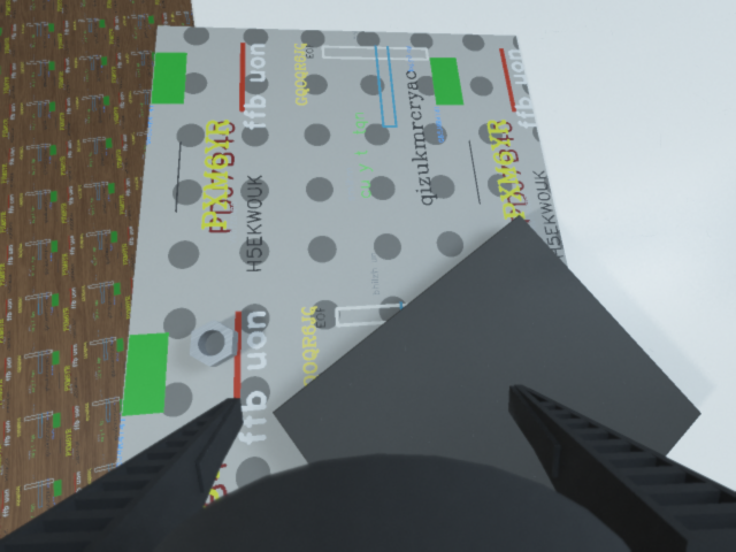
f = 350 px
gripper nearer the nut @ (x=202, y=337) vs the box @ (x=473, y=361): the box
fingertip-to-surface at (x=292, y=292) distance: 15 centimetres
alignment offset from the gripper axis to the surface at (x=398, y=192): 2 centimetres to the right and 7 centimetres up
TCP lateral offset to the surface at (x=539, y=198): 14 centimetres to the right
the surface at (x=539, y=198) z-depth: 29 centimetres
the surface at (x=398, y=192) along-axis distance ahead of gripper: 18 centimetres
the surface at (x=539, y=198) vert. offset from the gripper's centerline, wrist cam: 7 centimetres up
